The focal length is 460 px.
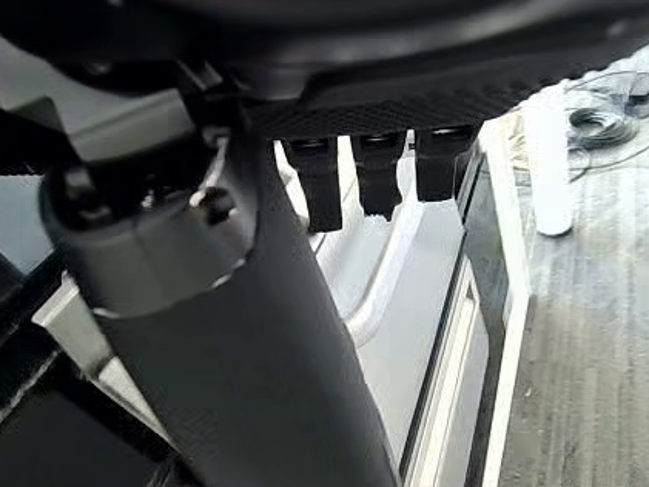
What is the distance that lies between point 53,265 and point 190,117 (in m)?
0.074

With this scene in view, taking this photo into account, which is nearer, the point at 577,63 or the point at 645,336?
the point at 577,63

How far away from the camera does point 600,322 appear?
2.551ft

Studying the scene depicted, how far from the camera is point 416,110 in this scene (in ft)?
0.227

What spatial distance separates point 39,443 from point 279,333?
101 mm

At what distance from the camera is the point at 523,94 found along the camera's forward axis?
0.210 ft

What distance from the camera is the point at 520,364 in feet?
2.545

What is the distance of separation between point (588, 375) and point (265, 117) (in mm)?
817

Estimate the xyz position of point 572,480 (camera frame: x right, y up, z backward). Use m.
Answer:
(0.342, -0.326, -0.642)

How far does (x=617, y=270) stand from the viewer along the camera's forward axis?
32.32 inches

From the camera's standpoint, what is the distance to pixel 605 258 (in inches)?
33.12

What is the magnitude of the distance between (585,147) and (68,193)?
1.113 m

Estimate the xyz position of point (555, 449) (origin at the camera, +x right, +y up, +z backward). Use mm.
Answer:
(335, -299, -677)

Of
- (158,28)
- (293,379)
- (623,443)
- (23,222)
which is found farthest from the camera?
(623,443)

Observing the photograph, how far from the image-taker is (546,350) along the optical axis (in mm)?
776

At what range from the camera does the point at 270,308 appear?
66 millimetres

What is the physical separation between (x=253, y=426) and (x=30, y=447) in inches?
3.50

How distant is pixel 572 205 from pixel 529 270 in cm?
17.3

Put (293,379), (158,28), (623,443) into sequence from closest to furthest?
1. (158,28)
2. (293,379)
3. (623,443)

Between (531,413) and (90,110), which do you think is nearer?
(90,110)

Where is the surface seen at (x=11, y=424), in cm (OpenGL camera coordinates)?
(-7.8, -4.5, -11.3)

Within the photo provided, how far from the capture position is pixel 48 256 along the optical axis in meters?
0.108
